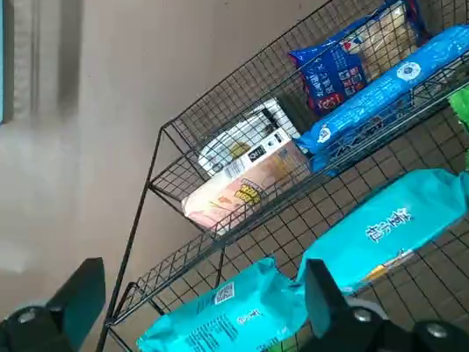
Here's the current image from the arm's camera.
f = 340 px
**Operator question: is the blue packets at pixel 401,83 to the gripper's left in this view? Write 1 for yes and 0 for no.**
0

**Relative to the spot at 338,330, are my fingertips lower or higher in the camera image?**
higher

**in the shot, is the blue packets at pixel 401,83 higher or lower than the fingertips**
higher

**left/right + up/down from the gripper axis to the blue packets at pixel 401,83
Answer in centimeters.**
19 right, then 9 up

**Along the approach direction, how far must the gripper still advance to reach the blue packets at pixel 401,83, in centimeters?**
21

